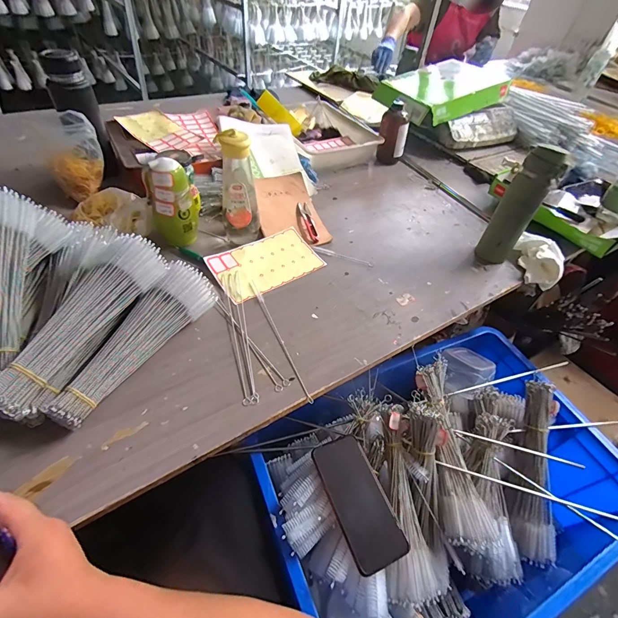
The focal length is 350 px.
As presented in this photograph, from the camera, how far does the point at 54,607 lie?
0.854 feet

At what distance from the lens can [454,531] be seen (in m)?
0.480

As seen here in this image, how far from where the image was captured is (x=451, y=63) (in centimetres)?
123.1

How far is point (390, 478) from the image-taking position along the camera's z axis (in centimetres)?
50.4

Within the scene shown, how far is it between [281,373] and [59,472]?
281 millimetres

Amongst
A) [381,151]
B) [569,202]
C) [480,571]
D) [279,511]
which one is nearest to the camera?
[279,511]

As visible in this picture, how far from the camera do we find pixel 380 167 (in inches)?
38.39

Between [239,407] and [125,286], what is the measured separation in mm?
222

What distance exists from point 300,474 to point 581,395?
99.1cm

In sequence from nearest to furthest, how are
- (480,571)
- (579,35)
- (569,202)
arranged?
1. (480,571)
2. (569,202)
3. (579,35)

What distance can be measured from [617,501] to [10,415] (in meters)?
0.918

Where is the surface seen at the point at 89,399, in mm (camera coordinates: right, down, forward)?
(-265, 109, 416)

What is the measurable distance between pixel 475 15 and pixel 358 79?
2.588 ft

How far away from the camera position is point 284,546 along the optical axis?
0.462 meters

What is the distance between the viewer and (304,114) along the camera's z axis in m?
1.068

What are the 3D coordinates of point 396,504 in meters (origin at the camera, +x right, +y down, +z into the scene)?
(0.124, 0.276, 0.488)

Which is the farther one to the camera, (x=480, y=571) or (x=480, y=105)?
(x=480, y=105)

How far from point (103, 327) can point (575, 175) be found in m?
1.070

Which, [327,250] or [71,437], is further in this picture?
[327,250]

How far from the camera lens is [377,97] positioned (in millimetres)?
1098

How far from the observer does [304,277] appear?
64.1cm

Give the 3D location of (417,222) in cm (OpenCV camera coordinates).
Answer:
(24.9, -19.8, 79.4)

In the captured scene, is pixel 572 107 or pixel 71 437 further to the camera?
pixel 572 107
